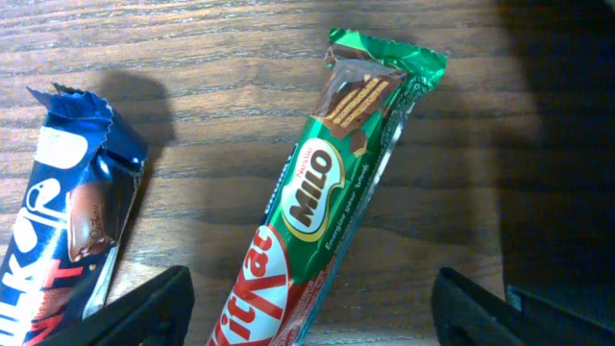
(1) State whether the green Milo bar appears left or right of the gripper.
Solution: My answer: right.
(2) How far away along the pointing direction is the green Milo bar from the gripper fingertips?
Solution: The green Milo bar is 24 mm ahead.
(3) Teleop check: in the wrist view, should I jog up or down to line up with the green Milo bar, and how far?
Solution: Jog 59 mm up.
